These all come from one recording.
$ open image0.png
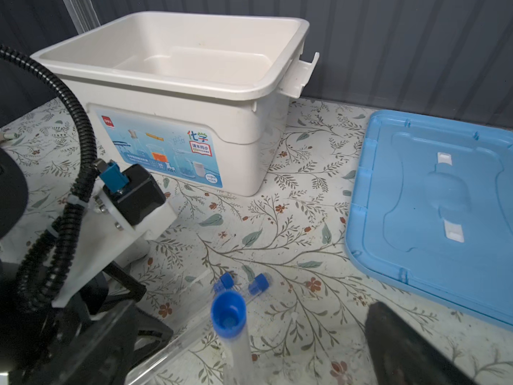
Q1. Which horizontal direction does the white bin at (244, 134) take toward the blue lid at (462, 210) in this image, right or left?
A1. right

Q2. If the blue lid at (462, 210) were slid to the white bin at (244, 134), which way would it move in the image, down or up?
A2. up

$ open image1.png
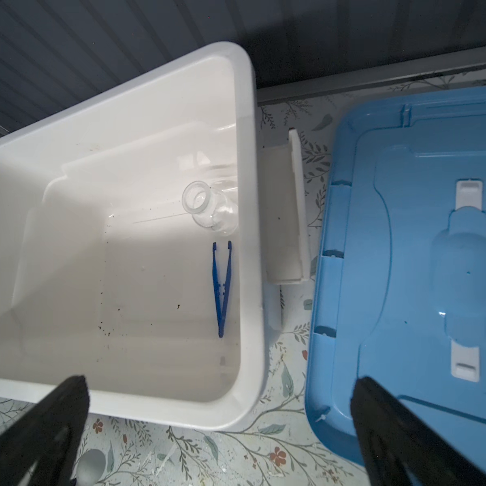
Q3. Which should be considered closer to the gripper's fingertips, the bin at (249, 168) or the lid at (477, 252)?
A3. the bin

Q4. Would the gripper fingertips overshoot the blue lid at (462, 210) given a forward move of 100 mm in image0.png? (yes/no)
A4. no

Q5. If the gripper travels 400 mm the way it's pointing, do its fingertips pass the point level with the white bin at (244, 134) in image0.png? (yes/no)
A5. yes

